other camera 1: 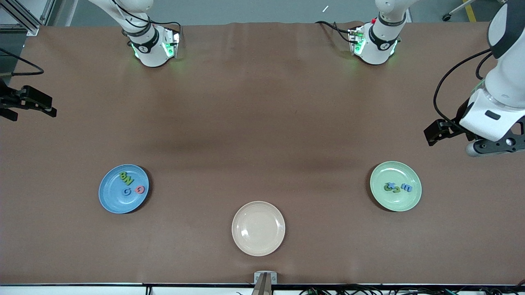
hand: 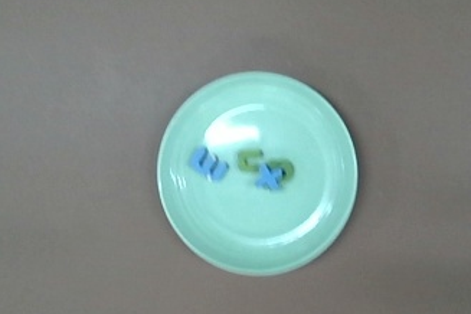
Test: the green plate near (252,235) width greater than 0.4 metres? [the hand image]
no
